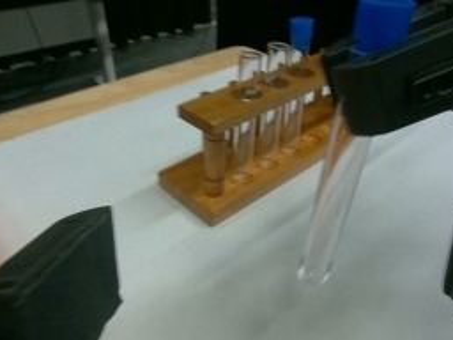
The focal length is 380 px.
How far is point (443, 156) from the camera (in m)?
0.379
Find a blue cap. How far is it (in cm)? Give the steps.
Location: (393, 22)
Edge pixels: (354, 27), (407, 27)
Size in the image = 407 - 354 = 53 px
Real size ≈ 1.5 cm
Depth = focal length * real size / size in the image = 380 * 1.5 / 53 = 10.8 cm
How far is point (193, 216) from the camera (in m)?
0.294
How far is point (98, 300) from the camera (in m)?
0.085
